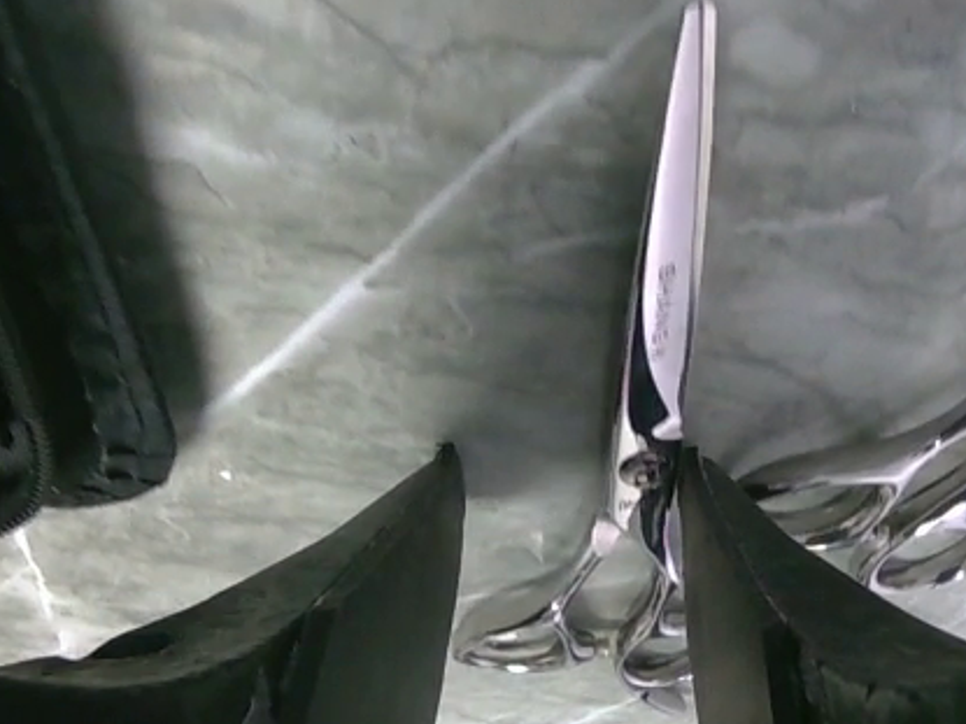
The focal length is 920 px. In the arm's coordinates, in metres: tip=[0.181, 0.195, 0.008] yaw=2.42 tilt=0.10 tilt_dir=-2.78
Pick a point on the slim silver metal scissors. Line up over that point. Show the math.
Slim silver metal scissors: at (874, 497)
Spot straight below the gripper: (566, 467)
Error right in the picture ≈ 0.050 m
Error up in the picture ≈ -0.002 m
Picture right, in the arm's axes = (cos(yaw), sin(yaw)) = (cos(2.42), sin(2.42)) = (-0.751, 0.661)
Picture up, in the arm's axes = (-sin(yaw), cos(yaw)) = (-0.661, -0.751)
Move = error right × picture right + error up × picture up = 0.050 × (-0.751, 0.661) + (-0.002) × (-0.661, -0.751) = (-0.036, 0.035) m
Target = tip + move = (0.181, 0.195) + (-0.036, 0.035) = (0.145, 0.230) m
Distance to move = √((-0.036)² + 0.035²) = 0.050 m
Lined up to begin with (within 0.02 m)? 0.050 ≥ 0.02, so no
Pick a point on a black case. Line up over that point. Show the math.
Black case: at (1, 396)
Spot straight below the gripper: (566, 467)
Error right in the picture ≈ -0.071 m
Error up in the picture ≈ 0.034 m
Picture right, in the arm's axes = (cos(yaw), sin(yaw)) = (cos(2.42), sin(2.42)) = (-0.751, 0.661)
Picture up, in the arm's axes = (-sin(yaw), cos(yaw)) = (-0.661, -0.751)
Move = error right × picture right + error up × picture up = -0.071 × (-0.751, 0.661) + 0.034 × (-0.661, -0.751) = (0.031, -0.072) m
Target = tip + move = (0.181, 0.195) + (0.031, -0.072) = (0.212, 0.123) m
Distance to move = √(0.031² + (-0.072)²) = 0.078 m
Lined up to begin with (within 0.02 m)? 0.078 ≥ 0.02, so no
